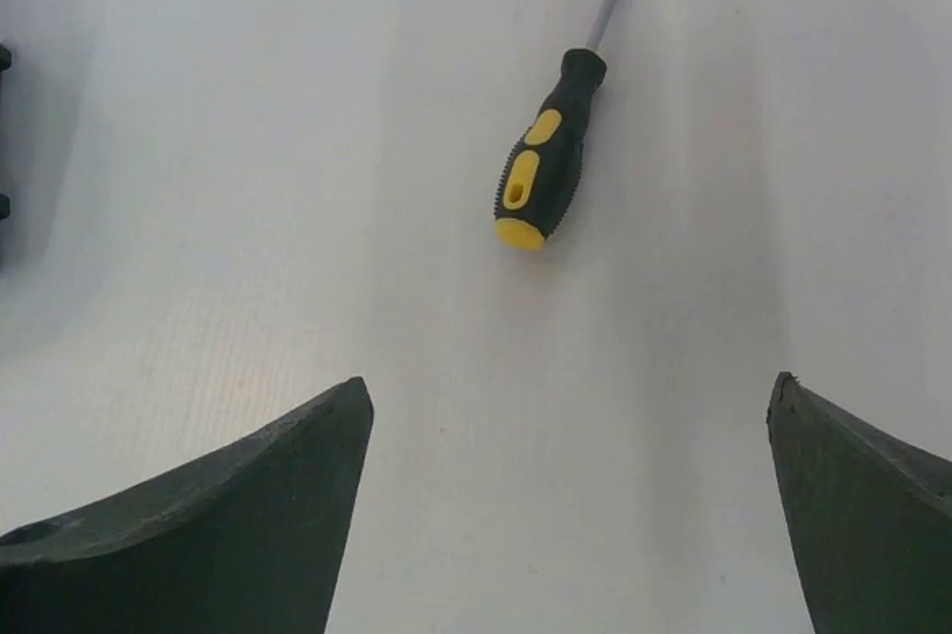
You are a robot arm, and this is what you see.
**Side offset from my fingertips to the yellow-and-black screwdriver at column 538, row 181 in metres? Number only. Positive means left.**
0.010

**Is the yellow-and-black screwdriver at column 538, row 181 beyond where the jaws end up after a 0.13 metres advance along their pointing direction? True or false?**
False.

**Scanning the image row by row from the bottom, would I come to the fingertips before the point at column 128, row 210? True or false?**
True.

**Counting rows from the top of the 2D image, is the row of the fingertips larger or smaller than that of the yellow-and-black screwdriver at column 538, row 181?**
Larger.

